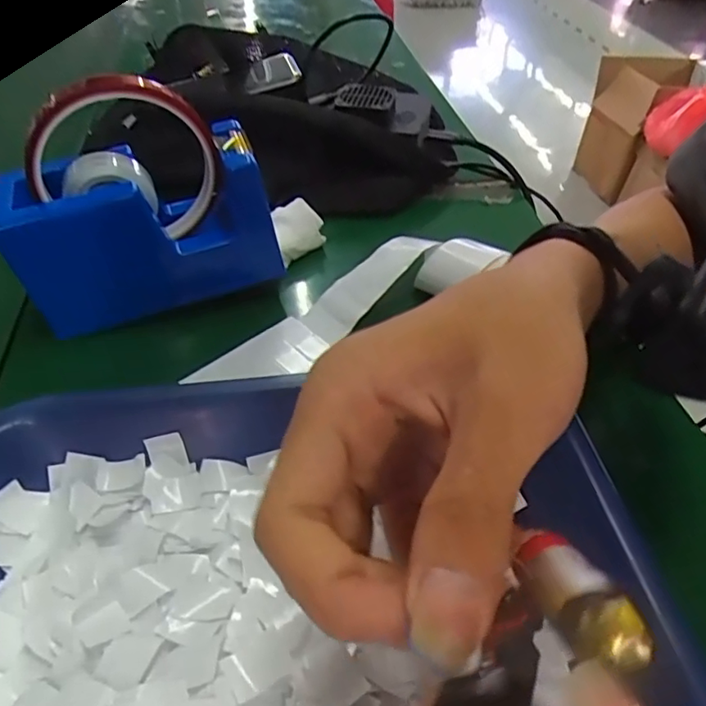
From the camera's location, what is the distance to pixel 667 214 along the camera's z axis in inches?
12.70

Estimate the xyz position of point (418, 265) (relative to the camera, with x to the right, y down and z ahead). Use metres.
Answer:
(0.038, -0.051, 0.334)

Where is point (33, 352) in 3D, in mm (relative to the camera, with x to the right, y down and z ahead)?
(-178, 0, 316)

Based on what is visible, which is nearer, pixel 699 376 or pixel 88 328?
pixel 699 376

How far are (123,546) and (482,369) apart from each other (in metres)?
0.158

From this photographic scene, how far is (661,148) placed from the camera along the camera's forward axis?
1.855 metres

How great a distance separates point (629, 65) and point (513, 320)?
2432 mm

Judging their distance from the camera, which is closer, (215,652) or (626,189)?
(215,652)

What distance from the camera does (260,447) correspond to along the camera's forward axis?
24.9 centimetres

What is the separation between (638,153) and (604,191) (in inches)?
10.10

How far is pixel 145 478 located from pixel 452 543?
159 millimetres

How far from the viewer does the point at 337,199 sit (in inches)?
16.19

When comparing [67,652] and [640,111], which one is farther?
[640,111]

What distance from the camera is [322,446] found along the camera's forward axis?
142mm

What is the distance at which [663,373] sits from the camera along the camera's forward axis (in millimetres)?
198

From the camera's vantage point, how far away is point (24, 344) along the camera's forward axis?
0.311m

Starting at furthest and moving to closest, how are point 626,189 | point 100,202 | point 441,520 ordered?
point 626,189, point 100,202, point 441,520

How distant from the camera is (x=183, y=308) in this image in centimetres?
32.2

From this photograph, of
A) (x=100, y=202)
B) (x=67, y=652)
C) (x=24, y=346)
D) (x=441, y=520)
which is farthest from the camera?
(x=24, y=346)

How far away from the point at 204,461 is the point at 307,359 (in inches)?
3.33

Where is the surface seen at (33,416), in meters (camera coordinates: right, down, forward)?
(-0.130, 0.026, 0.232)

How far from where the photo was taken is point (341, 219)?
406 millimetres

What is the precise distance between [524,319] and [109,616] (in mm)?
169
